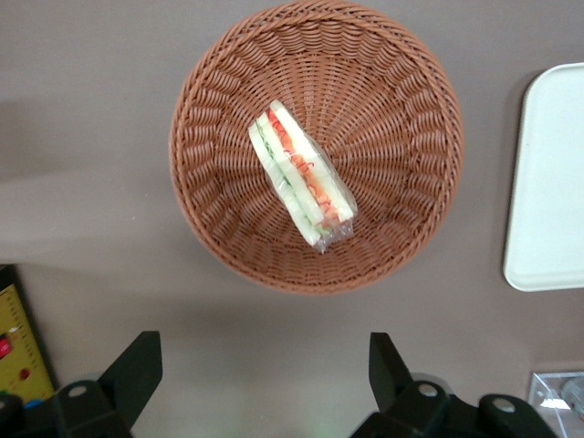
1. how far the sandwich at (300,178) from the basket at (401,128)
5.5 in.
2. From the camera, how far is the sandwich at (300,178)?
12.3 in.
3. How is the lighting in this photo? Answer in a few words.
Soft indoor light, slightly dim
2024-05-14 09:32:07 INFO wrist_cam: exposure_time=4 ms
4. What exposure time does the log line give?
4 ms
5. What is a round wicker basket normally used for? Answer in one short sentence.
It is used for holding or serving things such as bread or fruit.
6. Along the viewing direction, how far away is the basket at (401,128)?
14.9 in.
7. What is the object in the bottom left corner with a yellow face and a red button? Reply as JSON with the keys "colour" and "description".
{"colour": "yellow and black", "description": "a box-like object with a red button, partly out of view"}
